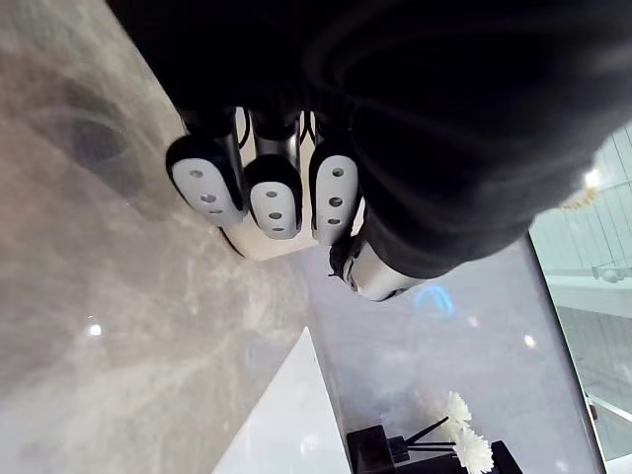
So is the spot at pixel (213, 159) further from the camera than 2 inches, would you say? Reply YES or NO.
YES
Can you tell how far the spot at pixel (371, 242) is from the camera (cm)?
7.6 centimetres
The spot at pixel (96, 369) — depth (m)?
0.061 metres
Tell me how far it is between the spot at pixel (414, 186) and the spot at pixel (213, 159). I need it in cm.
6.3 centimetres
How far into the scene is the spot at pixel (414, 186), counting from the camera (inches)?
2.0 inches
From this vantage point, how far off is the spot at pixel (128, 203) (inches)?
3.4 inches
